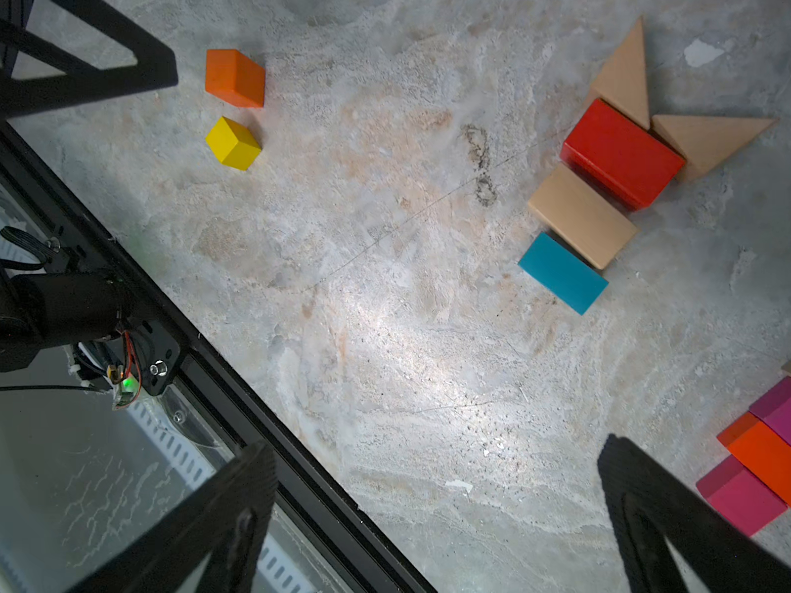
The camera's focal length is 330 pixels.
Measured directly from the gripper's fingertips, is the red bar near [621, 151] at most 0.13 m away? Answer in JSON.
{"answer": false}
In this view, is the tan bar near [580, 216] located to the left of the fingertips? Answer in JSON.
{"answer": false}
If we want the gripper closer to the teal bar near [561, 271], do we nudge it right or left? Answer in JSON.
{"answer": "right"}
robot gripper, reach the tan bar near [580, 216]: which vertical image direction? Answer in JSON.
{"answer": "up"}
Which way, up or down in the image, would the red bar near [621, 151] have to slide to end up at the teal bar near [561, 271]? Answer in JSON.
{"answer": "down"}
